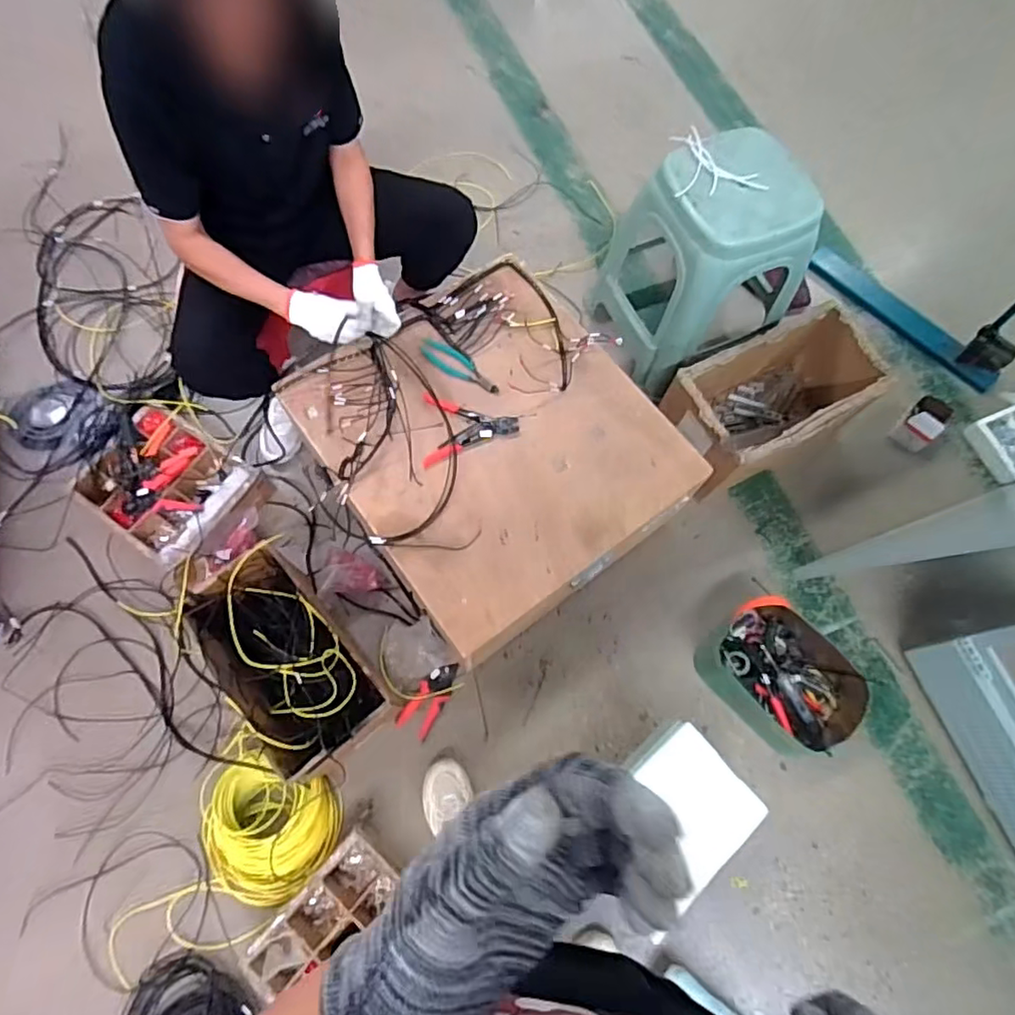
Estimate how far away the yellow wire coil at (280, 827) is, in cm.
115.2
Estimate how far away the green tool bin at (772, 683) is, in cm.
130.7
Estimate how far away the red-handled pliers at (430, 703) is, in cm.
127.7
